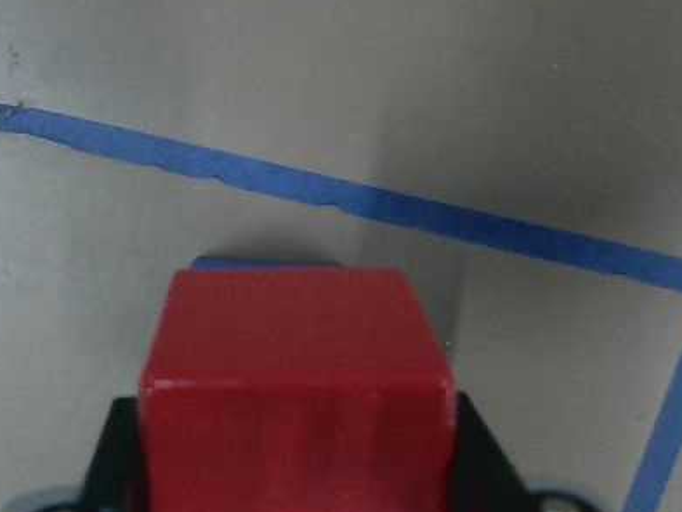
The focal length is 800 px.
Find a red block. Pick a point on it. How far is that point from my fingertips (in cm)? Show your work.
Where the fingertips would meet: pixel (288, 443), depth ≈ 16.0 cm
Red block: pixel (299, 389), depth ≈ 12.6 cm
Forward = object depth - fingertip depth = 12.6 - 16.0 = -3.4 cm
Right of the fingertips ≈ -0.1 cm
Down from the fingertips ≈ -2.1 cm
Distance = √(forward² + right² + down²) = √((-3.4)² + (-0.1)² + (-2.1)²) = 4.0 cm
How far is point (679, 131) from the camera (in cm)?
22.5
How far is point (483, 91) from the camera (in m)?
0.23
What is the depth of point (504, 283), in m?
0.24
